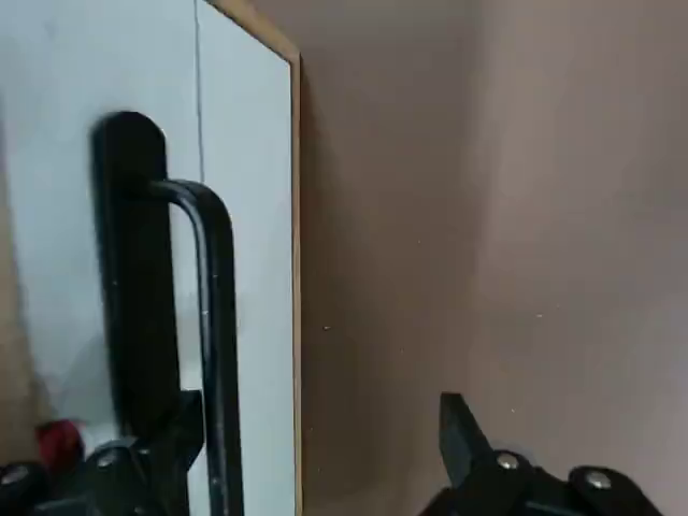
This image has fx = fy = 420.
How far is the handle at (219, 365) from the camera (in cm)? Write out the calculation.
Physical span ≈ 9.4 cm
Edges: (183, 181), (242, 476)
Span in pixels = √((242 − 183)² + (476 − 181)²) = 301 px
Distance from the camera = focal length × physical span ÷ span in pixels = 420 × 9.4 ÷ 301 = 13.1 cm
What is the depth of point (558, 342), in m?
0.254
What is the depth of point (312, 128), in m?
0.271
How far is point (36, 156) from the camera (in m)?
0.105
